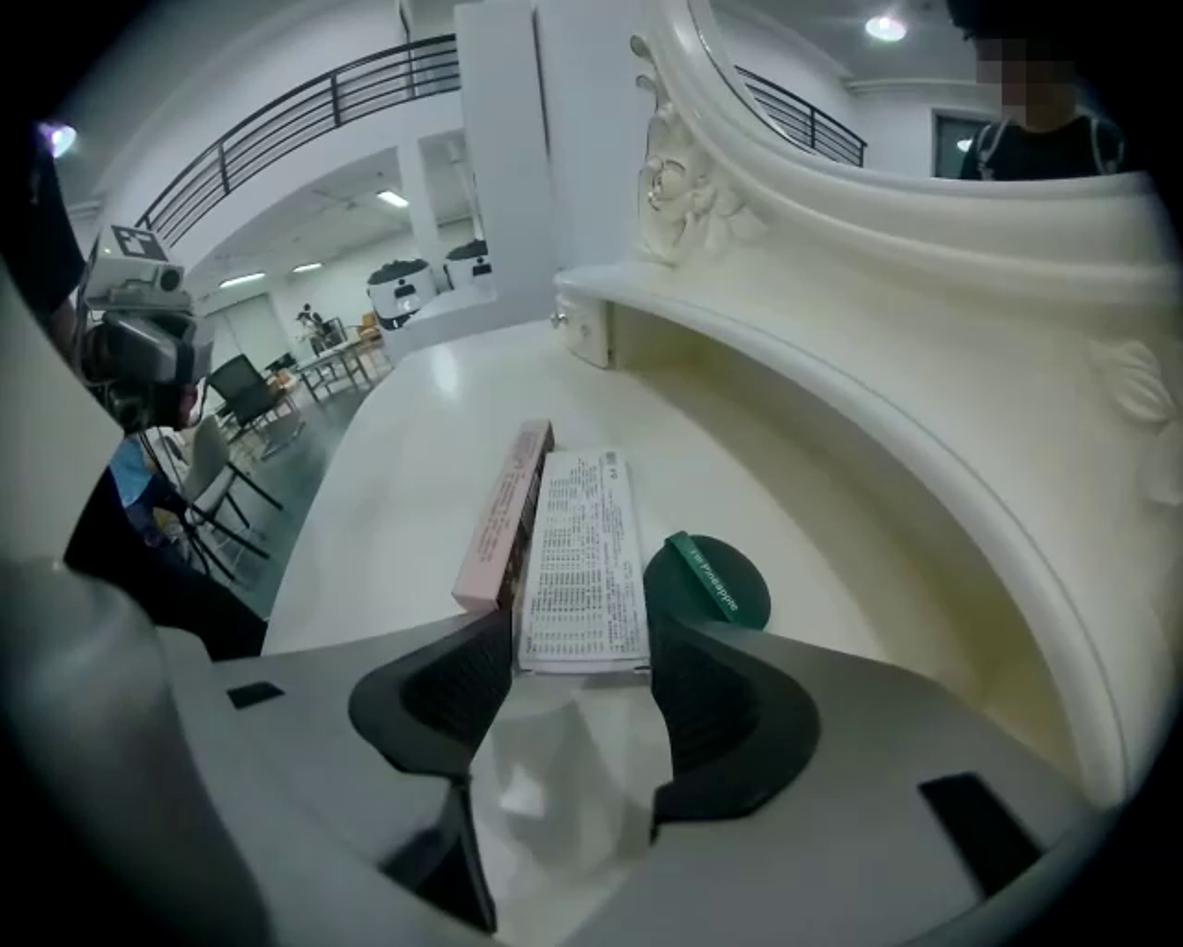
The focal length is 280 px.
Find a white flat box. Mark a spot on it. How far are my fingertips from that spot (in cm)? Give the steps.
Where the fingertips would meet: pixel (570, 607), depth ≈ 10.7 cm
White flat box: pixel (585, 557), depth ≈ 12.1 cm
Ahead = object depth - fingertip depth = 12.1 - 10.7 = 1.4 cm
Right of the fingertips ≈ 0.6 cm
Down from the fingertips ≈ -1.7 cm
Distance = √(ahead² + right² + down²) = √(1.4² + 0.6² + (-1.7)²) = 2.3 cm
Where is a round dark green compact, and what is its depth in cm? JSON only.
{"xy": [707, 583], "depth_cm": 10.6}
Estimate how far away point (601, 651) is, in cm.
9.3
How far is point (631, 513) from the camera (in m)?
0.137
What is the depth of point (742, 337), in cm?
10.7
